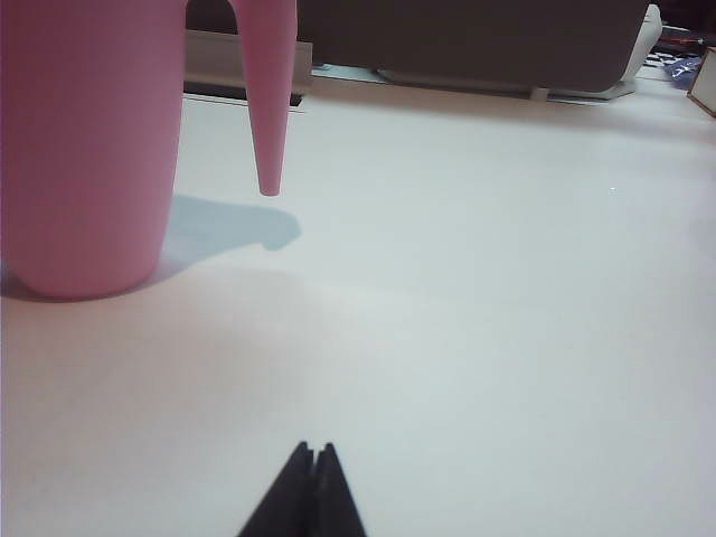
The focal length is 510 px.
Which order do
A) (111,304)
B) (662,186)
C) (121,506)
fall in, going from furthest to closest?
(662,186)
(111,304)
(121,506)

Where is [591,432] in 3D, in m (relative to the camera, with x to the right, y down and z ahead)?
(0.118, 0.086, 0.266)

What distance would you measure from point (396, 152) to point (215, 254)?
0.835 feet

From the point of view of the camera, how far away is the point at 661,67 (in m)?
0.975

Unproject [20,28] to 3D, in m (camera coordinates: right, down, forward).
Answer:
(-0.142, -0.098, 0.208)

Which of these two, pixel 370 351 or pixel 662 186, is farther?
pixel 662 186

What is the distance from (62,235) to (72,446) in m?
0.113

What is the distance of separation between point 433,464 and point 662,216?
36.4 cm

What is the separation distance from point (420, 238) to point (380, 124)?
0.250m

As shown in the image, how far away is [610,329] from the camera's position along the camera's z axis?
33.5cm

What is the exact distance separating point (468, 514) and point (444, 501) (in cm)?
1.1

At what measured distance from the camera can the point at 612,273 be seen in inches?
15.31

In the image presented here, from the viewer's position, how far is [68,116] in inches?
9.39

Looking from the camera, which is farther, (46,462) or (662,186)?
(662,186)

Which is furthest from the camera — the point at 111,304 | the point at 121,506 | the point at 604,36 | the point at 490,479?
the point at 604,36

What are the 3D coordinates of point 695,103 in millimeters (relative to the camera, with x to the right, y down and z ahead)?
(514, -254, 792)

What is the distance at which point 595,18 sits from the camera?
659 millimetres

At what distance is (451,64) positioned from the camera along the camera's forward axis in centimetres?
71.1

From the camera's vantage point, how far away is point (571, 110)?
71.3cm

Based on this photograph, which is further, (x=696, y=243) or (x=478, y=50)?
(x=478, y=50)

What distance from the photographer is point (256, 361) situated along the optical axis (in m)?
0.286

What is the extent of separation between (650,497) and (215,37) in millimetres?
688

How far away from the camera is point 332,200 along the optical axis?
0.447 meters
